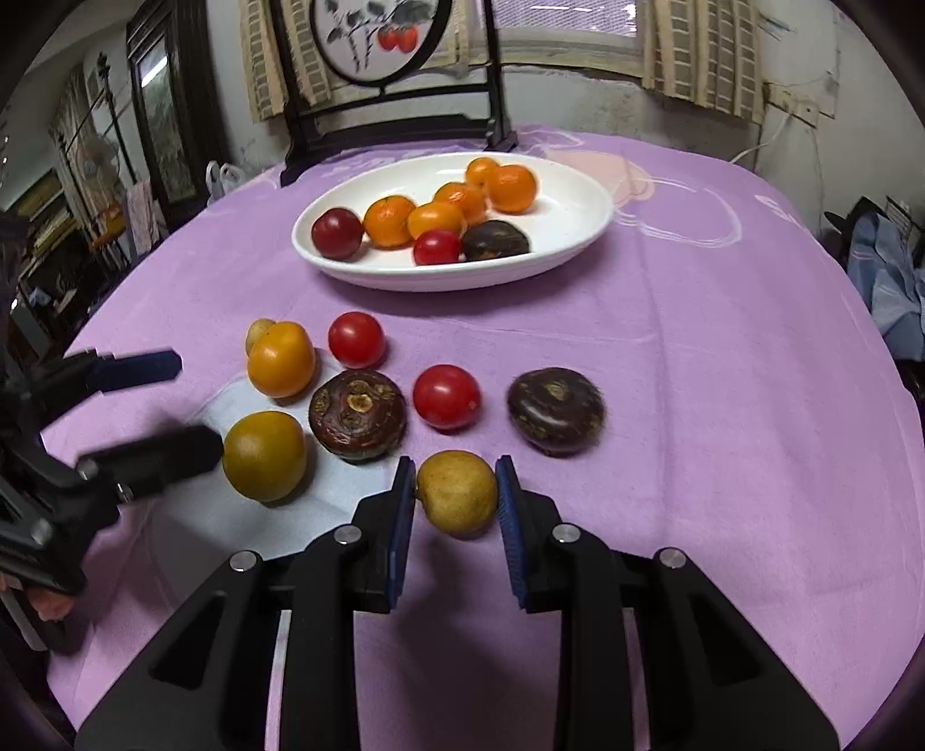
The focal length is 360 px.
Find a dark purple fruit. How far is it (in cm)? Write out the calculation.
Pixel: (554, 405)
Endpoints: (512, 419), (603, 403)
Apparent size = sqrt((603 - 512)**2 + (419 - 403)**2) = 92 px
True size ~ 3.8 cm
Depth = focal length * true size / apparent size = 360 * 3.8 / 92 = 14.9 cm
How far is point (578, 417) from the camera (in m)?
0.13
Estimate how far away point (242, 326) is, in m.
0.22
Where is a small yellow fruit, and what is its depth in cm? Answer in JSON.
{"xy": [457, 489], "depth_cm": 10.5}
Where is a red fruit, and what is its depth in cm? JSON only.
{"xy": [339, 227], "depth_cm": 22.2}
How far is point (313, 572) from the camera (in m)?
0.06
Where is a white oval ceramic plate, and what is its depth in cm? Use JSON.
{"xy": [570, 212], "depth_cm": 26.9}
